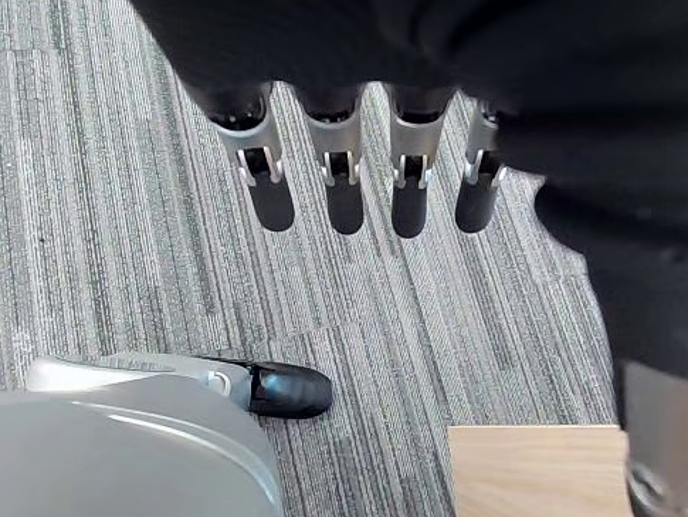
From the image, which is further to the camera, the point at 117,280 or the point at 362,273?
the point at 362,273

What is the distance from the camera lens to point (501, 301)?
68.0 cm

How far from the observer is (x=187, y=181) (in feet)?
2.136

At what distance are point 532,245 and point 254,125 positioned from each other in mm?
704

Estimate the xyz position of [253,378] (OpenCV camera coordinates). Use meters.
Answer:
(-0.107, 0.146, 0.528)

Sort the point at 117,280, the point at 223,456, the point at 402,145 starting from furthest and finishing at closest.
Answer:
the point at 117,280 → the point at 223,456 → the point at 402,145

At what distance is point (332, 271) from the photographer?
64.3 cm

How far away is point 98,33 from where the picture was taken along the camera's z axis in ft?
2.313

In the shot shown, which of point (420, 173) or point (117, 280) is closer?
point (420, 173)

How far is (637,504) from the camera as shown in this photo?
0.253ft

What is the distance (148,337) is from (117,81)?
37.2 centimetres

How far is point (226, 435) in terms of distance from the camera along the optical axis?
0.201 metres

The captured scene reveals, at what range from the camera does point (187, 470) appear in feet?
0.535

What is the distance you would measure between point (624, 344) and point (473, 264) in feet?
2.174

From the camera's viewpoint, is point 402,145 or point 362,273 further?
point 362,273

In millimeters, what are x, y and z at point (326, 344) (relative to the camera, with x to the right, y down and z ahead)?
(-21, 121, 602)

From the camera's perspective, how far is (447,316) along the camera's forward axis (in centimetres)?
65.2

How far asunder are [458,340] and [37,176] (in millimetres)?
605

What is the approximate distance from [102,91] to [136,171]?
128 mm

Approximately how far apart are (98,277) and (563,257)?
0.711m

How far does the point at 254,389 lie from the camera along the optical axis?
0.524 m

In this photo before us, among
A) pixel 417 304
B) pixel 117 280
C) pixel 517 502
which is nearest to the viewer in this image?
pixel 517 502

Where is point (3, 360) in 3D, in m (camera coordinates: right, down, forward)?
(-0.380, 0.117, 0.527)
